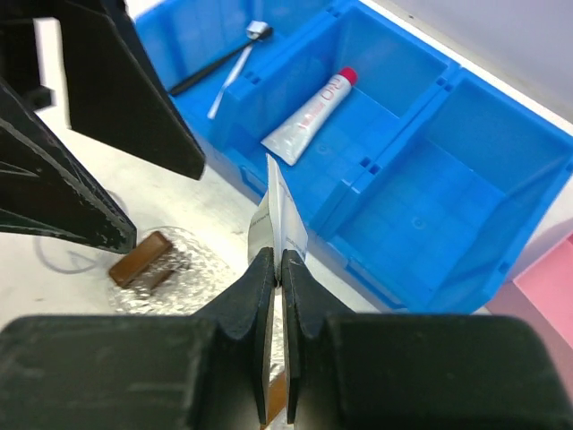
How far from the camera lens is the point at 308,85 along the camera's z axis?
0.45 meters

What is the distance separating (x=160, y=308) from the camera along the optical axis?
1.246ft

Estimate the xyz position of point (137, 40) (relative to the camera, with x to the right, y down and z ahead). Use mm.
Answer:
(-67, -78, 158)

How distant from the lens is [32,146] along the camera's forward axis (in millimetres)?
105

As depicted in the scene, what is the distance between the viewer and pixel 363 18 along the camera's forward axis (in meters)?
0.41

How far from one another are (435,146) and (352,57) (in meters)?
0.16

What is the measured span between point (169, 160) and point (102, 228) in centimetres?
6.4

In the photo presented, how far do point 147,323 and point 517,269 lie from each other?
44.2 centimetres

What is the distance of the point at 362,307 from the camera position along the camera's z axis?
0.39 meters

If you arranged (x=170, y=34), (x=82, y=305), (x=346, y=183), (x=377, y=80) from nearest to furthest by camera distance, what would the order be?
(x=346, y=183) < (x=82, y=305) < (x=170, y=34) < (x=377, y=80)

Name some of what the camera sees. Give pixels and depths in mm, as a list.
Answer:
- black toothbrush (209, 69): 485 mm
- silvery-white toothpaste tube (308, 120): 445 mm

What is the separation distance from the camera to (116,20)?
0.488ft

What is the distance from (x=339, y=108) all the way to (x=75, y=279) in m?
0.39

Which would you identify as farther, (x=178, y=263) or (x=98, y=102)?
(x=178, y=263)

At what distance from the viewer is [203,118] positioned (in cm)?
46.6

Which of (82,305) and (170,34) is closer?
(82,305)

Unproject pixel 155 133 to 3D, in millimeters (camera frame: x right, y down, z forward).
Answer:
(-62, -39, 168)

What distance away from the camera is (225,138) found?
14.95 inches
